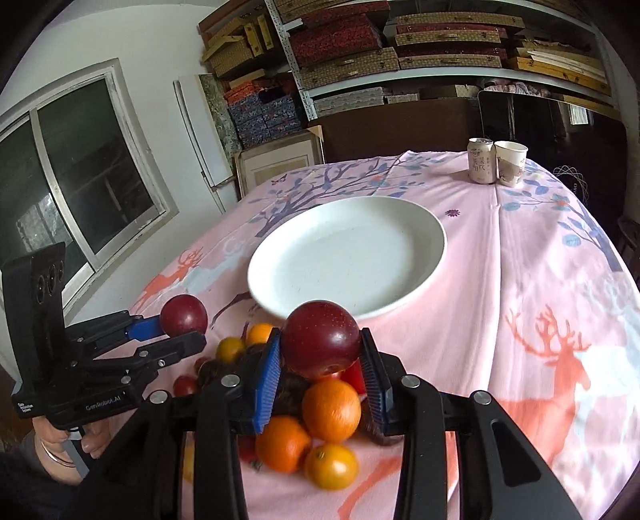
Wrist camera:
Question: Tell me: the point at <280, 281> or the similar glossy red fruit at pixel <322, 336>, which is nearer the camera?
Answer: The similar glossy red fruit at pixel <322, 336>

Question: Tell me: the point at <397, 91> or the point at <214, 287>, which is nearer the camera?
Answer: The point at <214, 287>

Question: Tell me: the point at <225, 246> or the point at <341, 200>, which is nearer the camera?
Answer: The point at <341, 200>

